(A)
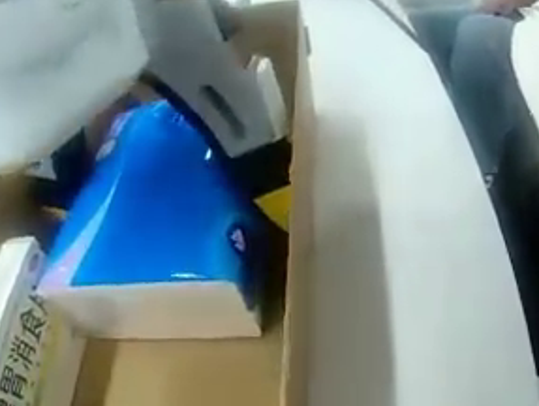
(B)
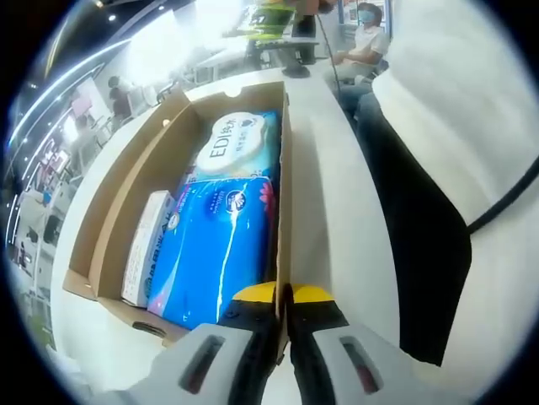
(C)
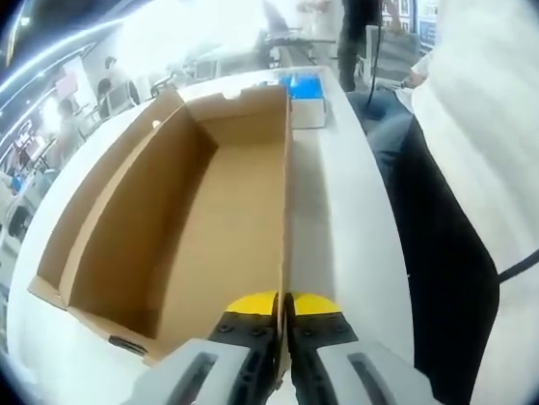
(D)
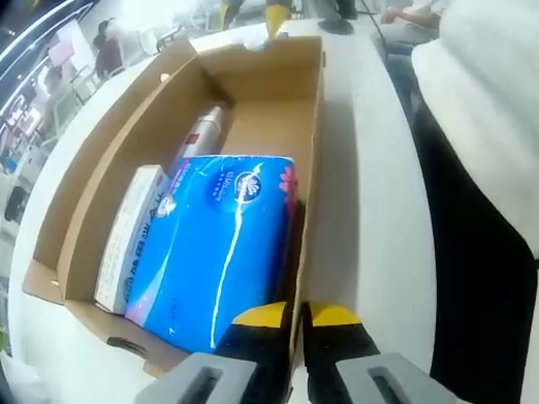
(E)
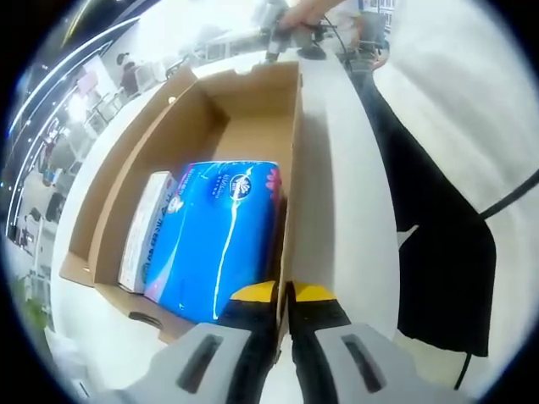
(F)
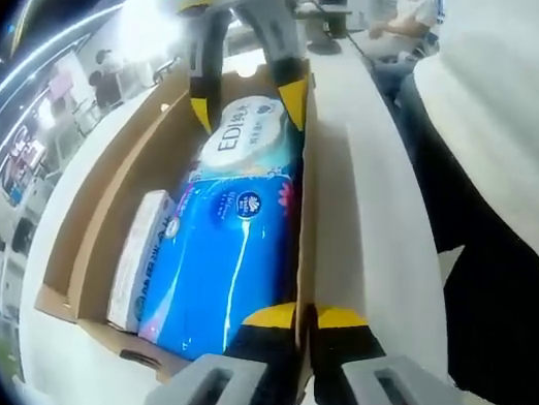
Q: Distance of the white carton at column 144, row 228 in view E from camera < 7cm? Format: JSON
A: {"value": false}
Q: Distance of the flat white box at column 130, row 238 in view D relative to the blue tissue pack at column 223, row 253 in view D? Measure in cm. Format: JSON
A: {"value_cm": 7.4}
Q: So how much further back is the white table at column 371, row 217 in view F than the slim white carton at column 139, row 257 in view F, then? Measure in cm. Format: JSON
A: {"value_cm": 4.2}
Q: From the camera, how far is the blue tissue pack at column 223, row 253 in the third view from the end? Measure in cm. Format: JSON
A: {"value_cm": 11.6}
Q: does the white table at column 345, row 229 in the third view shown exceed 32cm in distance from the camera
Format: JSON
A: {"value": false}
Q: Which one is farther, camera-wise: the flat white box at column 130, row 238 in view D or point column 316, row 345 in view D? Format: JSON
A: {"value": "flat white box at column 130, row 238 in view D"}
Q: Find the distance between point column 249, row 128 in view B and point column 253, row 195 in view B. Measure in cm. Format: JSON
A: {"value_cm": 9.4}
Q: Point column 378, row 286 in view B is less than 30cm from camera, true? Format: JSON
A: {"value": true}
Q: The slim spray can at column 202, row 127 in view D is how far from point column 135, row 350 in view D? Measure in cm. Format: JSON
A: {"value_cm": 21.1}
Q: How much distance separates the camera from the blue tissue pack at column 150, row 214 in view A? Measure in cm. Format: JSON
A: {"value_cm": 16.3}
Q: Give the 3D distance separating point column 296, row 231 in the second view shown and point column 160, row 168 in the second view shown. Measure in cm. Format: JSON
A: {"value_cm": 17.2}
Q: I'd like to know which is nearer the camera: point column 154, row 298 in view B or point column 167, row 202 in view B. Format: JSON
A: {"value": "point column 154, row 298 in view B"}
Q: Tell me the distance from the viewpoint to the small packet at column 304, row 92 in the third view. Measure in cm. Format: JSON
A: {"value_cm": 28.5}
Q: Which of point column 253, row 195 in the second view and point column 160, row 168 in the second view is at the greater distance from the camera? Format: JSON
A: {"value": "point column 160, row 168 in the second view"}
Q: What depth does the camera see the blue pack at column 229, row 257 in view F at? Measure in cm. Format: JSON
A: {"value_cm": 12.4}
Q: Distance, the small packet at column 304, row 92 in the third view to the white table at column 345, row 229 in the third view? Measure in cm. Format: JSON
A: {"value_cm": 22.2}
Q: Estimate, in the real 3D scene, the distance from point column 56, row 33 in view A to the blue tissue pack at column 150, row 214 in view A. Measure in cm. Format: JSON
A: {"value_cm": 10.1}
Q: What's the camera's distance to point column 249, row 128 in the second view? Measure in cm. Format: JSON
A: {"value_cm": 18.9}
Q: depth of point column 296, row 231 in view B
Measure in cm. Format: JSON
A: {"value_cm": 18.5}
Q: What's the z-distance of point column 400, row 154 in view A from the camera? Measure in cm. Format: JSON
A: {"value_cm": 25.4}
